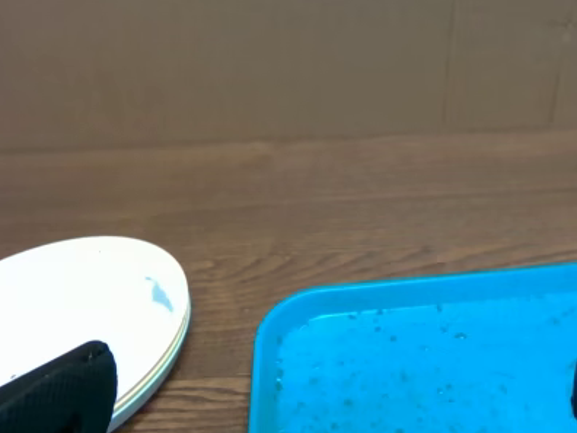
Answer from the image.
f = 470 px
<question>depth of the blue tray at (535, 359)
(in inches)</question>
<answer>11.1 inches</answer>
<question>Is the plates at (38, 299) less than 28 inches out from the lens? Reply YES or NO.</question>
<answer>YES</answer>
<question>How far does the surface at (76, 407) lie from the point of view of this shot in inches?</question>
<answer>3.5 inches</answer>
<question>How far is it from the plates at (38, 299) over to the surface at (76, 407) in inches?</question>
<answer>12.2 inches</answer>
